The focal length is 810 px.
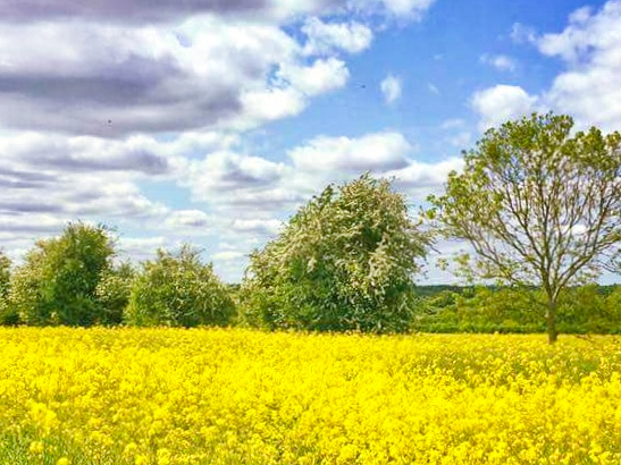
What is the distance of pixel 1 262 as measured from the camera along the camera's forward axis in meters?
34.1

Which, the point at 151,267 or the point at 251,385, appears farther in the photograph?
the point at 151,267

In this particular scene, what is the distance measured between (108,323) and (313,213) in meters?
9.72

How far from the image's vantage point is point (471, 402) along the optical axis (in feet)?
32.8

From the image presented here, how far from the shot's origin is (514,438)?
27.4ft

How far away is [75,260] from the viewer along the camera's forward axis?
3158 centimetres

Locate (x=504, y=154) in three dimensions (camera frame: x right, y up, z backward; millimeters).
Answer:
(5781, 2294, -24844)

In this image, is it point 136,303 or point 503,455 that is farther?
point 136,303

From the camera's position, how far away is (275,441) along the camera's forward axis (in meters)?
8.61

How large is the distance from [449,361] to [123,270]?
20.0 meters

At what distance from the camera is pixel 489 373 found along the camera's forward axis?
45.5 feet

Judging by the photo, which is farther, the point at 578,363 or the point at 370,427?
the point at 578,363

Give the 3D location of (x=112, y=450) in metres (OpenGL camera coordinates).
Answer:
(-1.81, -2.01, -7.26)

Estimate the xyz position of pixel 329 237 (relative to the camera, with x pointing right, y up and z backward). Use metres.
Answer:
(0.63, -0.19, -26.97)

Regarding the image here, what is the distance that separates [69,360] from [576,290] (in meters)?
17.8

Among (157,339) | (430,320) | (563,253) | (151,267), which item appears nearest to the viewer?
(157,339)

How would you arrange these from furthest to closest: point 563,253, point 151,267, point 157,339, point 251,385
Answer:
point 151,267 > point 563,253 > point 157,339 > point 251,385

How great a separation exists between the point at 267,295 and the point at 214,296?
2.23 m

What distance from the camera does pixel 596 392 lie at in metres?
11.0

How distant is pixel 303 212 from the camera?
28031 millimetres

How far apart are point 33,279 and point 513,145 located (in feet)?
61.8

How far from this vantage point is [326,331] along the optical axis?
26.0m

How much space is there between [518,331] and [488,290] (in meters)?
15.1
